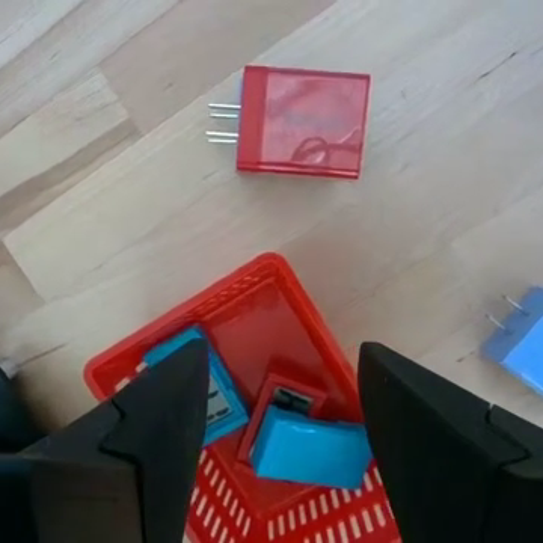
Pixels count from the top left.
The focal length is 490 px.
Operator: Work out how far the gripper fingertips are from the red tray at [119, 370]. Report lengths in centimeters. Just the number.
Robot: 16.4
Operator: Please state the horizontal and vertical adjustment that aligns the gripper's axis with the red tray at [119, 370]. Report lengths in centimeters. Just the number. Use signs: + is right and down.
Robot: -7.1, 7.7
